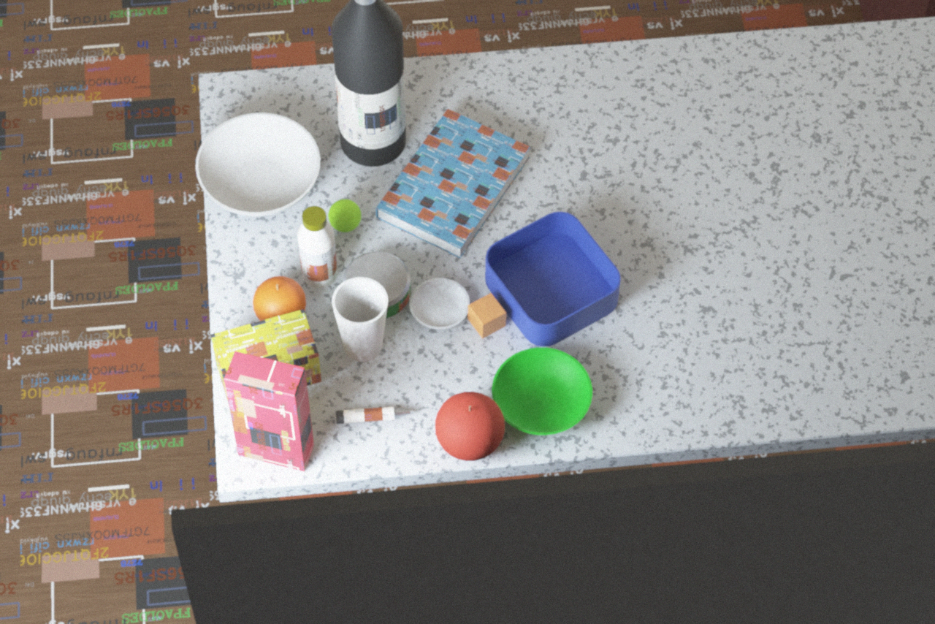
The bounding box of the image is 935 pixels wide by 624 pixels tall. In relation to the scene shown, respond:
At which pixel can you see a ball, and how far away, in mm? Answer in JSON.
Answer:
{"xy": [344, 215], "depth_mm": 2739}

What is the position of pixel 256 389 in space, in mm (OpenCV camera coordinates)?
(-240, 88, 2441)

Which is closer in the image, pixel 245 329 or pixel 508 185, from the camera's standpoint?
pixel 245 329

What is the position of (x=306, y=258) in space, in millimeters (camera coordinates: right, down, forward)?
(-201, -67, 2676)

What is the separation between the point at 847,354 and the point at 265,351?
0.72 m

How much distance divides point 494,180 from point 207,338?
3.164 ft

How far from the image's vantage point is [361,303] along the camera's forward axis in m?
2.65

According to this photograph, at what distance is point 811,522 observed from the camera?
7.049 ft

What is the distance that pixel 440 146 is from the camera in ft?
9.24

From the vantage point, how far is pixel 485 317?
266.6 centimetres

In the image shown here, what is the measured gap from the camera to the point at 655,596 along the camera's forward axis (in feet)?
7.44

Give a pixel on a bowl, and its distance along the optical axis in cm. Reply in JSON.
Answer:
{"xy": [439, 303], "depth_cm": 271.2}

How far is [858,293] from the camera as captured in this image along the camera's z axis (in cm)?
272.8

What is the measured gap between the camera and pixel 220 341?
2.60 meters

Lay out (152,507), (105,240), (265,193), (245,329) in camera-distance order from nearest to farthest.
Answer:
(245,329), (265,193), (152,507), (105,240)

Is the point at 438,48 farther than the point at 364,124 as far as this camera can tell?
Yes

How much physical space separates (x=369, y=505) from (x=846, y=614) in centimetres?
62.6

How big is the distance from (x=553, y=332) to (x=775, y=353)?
28.0 cm

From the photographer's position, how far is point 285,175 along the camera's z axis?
281.4cm
